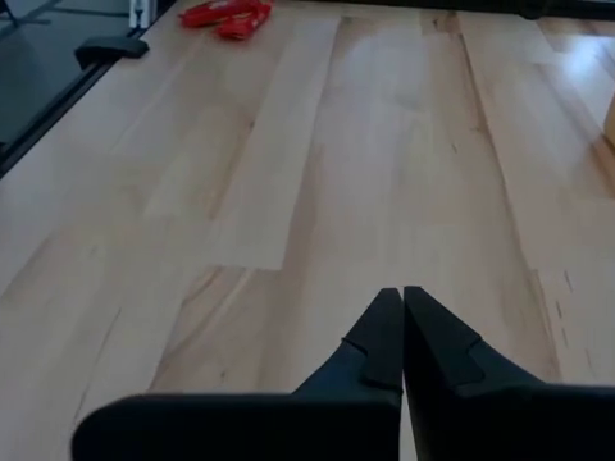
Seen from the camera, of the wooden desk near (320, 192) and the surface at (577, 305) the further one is the wooden desk near (320, 192).
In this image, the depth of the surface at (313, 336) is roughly 203mm.
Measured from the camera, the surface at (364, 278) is 225mm away.
